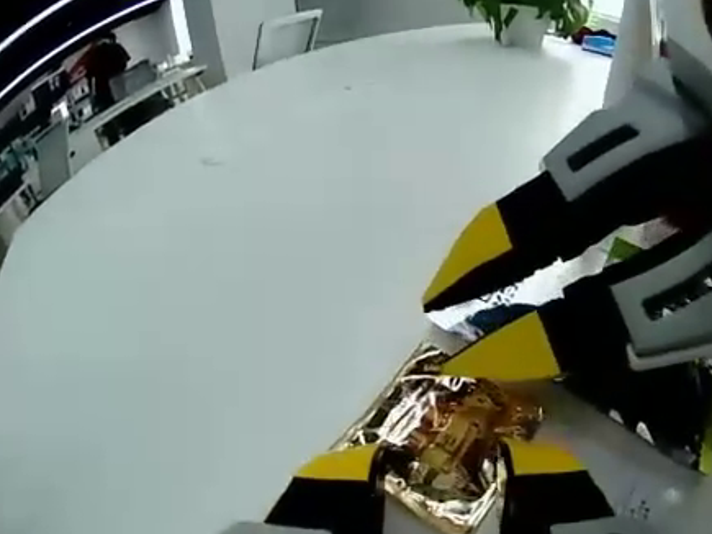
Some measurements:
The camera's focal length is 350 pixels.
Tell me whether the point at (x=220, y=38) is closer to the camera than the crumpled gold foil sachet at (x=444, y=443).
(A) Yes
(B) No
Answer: (B) No
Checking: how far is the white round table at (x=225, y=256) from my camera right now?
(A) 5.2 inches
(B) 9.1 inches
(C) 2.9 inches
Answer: (B) 9.1 inches
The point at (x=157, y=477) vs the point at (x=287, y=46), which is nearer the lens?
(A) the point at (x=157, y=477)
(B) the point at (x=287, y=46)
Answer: (A) the point at (x=157, y=477)
